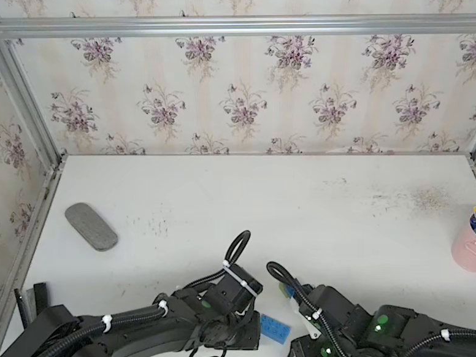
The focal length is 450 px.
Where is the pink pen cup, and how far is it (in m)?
(472, 251), 0.945 m
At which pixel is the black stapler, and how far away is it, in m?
(32, 302), 0.914 m
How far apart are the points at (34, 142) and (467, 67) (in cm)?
109.6
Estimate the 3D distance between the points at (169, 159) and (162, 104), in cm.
16.3
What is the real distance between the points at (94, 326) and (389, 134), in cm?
96.9
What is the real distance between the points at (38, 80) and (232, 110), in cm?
47.0
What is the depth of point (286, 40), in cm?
102.5
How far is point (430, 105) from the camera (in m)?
1.162
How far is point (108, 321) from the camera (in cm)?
49.0
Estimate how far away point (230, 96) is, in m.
1.128
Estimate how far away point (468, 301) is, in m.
0.959
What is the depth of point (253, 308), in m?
0.724
